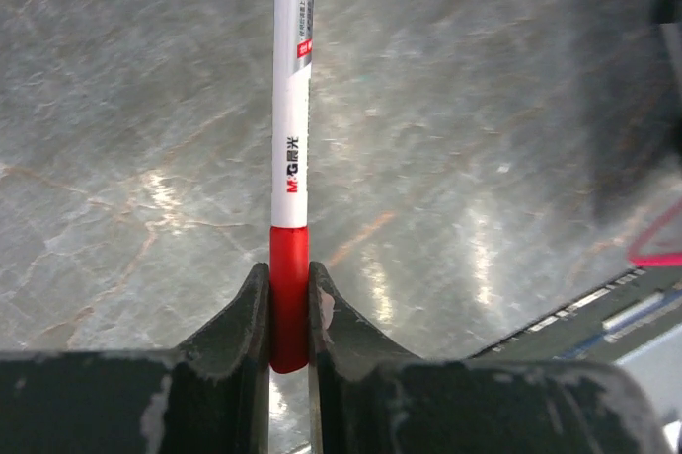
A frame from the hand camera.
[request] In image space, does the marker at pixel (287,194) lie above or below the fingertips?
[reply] above
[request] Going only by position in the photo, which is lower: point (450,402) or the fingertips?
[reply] point (450,402)
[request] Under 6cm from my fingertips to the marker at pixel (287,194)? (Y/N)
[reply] Y
